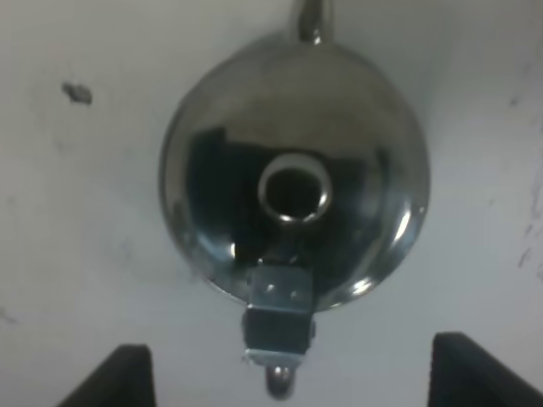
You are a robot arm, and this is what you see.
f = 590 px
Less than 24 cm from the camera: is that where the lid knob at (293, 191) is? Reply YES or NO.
YES.

